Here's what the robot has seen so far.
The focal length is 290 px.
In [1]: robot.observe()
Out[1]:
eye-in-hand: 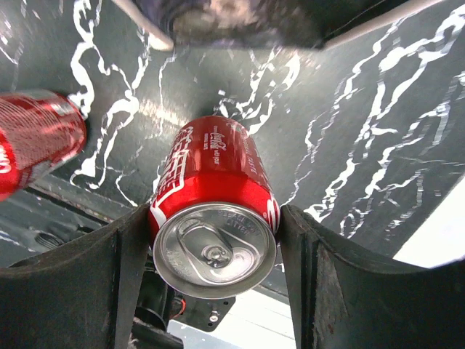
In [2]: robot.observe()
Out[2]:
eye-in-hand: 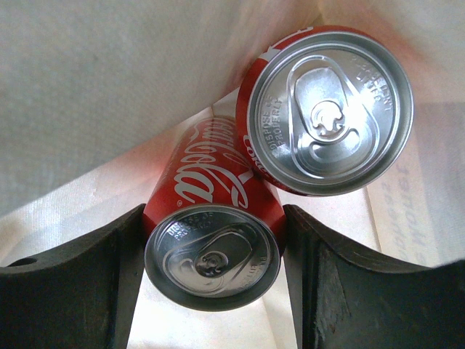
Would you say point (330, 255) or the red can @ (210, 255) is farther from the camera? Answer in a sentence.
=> That would be the red can @ (210, 255).
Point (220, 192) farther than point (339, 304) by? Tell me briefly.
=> About 3.6 centimetres.
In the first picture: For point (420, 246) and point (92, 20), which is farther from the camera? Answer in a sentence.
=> Point (420, 246) sits farther back.
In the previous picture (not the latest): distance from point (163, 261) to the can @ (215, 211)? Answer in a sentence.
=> That's roughly 3.3 centimetres.
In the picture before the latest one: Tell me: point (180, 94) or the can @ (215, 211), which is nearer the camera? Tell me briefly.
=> Looks like the can @ (215, 211).
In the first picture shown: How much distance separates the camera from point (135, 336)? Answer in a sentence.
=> It's 21.7 centimetres away.
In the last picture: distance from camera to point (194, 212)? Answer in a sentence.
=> It's roughly 10.5 centimetres from the lens.
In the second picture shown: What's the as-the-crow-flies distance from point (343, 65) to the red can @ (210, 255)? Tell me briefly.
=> 8.3 centimetres or so.
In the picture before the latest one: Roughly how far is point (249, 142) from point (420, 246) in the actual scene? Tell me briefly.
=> ~27.4 centimetres
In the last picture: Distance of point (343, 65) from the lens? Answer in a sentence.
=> Its depth is about 9.6 centimetres.
